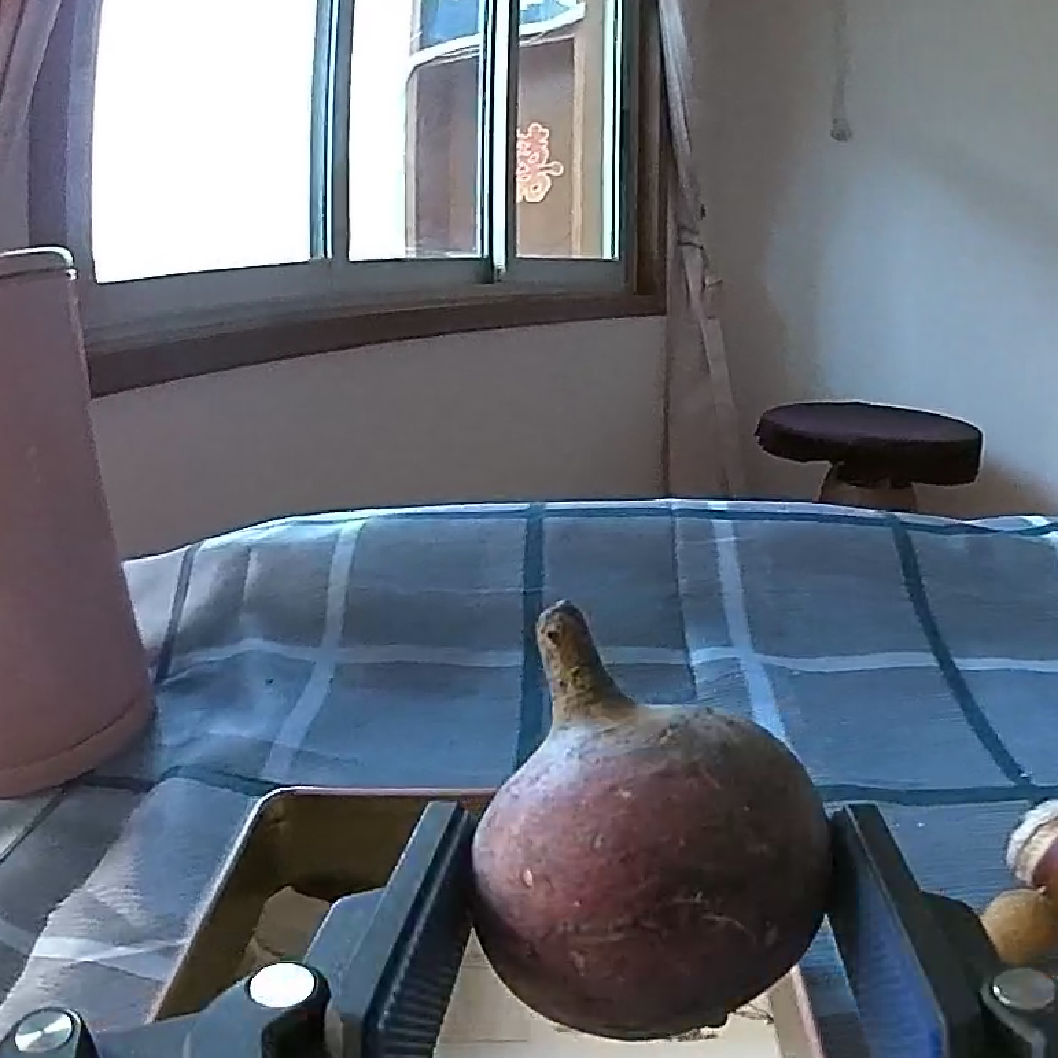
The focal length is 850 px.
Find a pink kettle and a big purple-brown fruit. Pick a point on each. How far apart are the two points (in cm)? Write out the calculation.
Pink kettle: at (7, 657), depth ≈ 28.4 cm
Big purple-brown fruit: at (648, 862), depth ≈ 9.2 cm
Gap in the image plane ≈ 27.1 cm
Depth gap = 28.4 - 9.2 = 19.2 cm
Straight-line distance = √(gap in the image plane² + depth gap²) = √(27.1² + 19.2²) = 33.2 cm
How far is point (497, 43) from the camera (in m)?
1.610
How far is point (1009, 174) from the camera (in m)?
2.126
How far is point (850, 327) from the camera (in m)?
2.528
